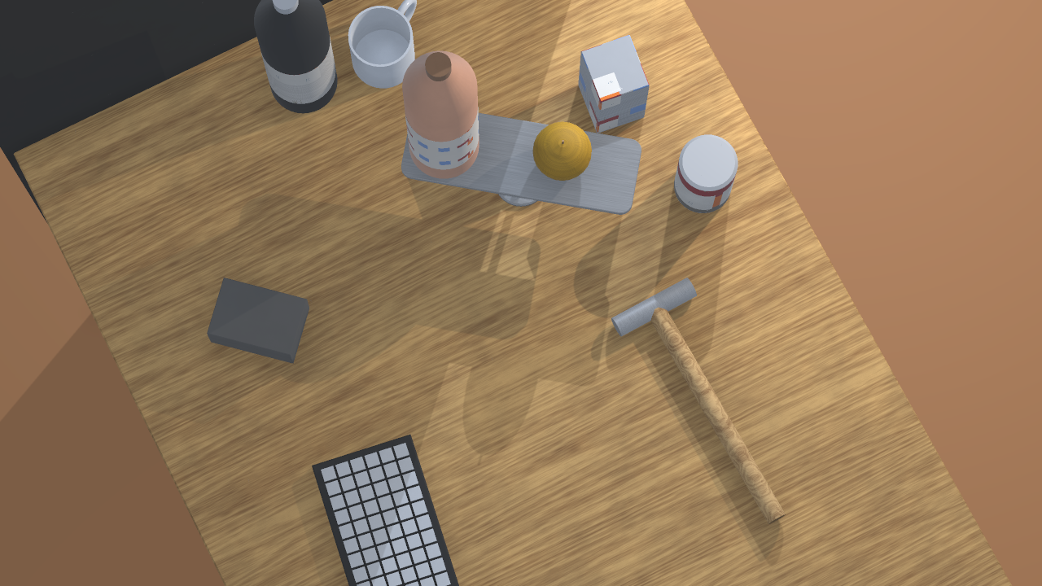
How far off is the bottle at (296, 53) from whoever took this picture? 10.7 ft
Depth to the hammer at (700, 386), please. 11.1 ft
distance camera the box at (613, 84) 11.0 ft
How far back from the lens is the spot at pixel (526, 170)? 11.0 ft
